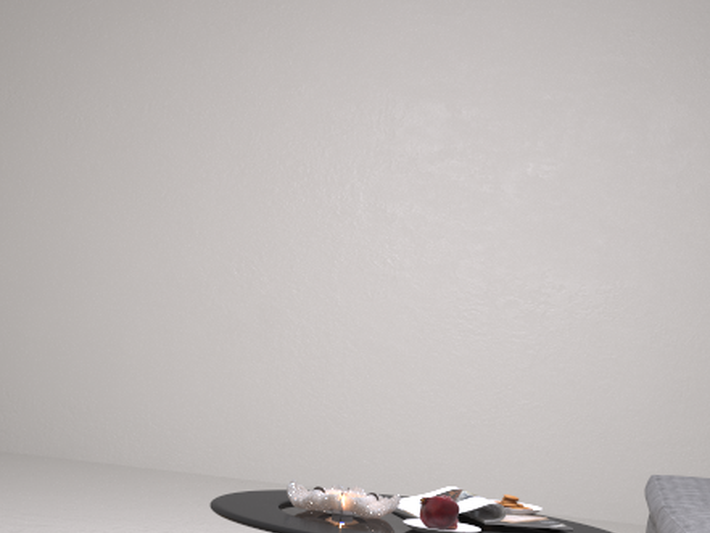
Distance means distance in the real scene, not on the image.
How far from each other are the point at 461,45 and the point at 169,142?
170 cm

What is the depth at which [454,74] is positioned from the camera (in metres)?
7.99

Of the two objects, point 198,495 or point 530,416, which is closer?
point 198,495

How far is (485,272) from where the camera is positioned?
7897 mm

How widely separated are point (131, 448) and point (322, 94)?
2242 millimetres

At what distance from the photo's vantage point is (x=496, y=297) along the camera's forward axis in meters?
7.88

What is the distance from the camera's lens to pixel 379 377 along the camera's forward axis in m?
7.93

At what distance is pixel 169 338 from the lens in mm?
8073

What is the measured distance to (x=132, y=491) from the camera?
6863 mm

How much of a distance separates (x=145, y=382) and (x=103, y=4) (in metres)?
2.11

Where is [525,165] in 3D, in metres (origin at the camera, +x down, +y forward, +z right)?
(-0.56, 7.91, 0.94)

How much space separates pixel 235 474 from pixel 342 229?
4.88 feet

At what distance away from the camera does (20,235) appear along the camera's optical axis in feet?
26.9

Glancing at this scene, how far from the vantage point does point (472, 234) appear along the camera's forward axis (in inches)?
312

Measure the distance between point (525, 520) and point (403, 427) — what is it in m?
4.65

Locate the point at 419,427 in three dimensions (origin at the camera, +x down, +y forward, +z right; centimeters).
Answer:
(89, 788, 36)

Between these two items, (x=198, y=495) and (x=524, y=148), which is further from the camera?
(x=524, y=148)

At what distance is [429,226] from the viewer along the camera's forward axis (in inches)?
313

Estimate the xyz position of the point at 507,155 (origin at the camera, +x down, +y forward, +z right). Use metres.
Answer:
(-0.61, 7.93, 0.85)

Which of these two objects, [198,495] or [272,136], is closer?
[198,495]

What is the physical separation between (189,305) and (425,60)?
189 centimetres
